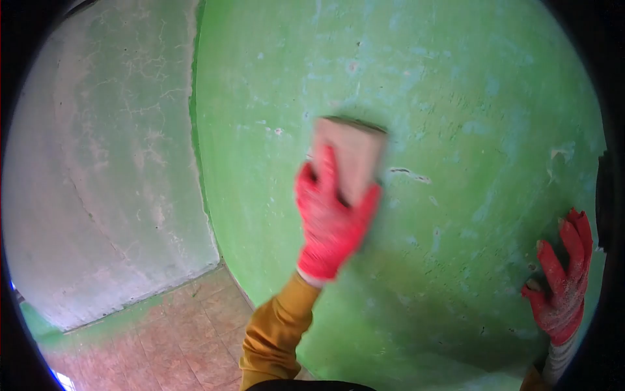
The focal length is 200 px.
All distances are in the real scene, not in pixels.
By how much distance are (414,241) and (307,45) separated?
350 mm

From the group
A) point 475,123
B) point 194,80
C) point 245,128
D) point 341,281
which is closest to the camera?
point 475,123

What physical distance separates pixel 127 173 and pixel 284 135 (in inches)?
42.36

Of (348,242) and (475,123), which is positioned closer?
(475,123)

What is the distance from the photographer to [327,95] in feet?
0.918

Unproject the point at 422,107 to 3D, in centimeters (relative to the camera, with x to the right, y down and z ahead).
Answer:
(13.0, -10.6, 18.0)

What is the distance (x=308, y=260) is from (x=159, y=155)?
113.4cm

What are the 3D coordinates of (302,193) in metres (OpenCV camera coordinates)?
(-0.007, -0.011, 0.281)

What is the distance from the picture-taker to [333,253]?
0.814 ft

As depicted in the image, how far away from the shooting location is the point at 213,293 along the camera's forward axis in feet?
5.211

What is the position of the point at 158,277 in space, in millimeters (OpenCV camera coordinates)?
(-1365, 696, 1352)

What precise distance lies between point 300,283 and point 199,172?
117.9 cm

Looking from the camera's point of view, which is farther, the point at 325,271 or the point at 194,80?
the point at 194,80

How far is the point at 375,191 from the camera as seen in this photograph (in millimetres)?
244

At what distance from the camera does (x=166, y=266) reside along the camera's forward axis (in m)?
1.391

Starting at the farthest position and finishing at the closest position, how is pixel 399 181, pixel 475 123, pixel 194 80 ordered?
pixel 194 80 → pixel 399 181 → pixel 475 123

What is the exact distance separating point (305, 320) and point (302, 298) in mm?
50

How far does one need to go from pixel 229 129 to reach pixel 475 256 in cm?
70.6

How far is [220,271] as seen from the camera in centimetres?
187.9

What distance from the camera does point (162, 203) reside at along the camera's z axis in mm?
1079

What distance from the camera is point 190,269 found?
1.589m

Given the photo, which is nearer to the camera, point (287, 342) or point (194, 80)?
point (287, 342)

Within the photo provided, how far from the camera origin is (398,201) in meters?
0.248
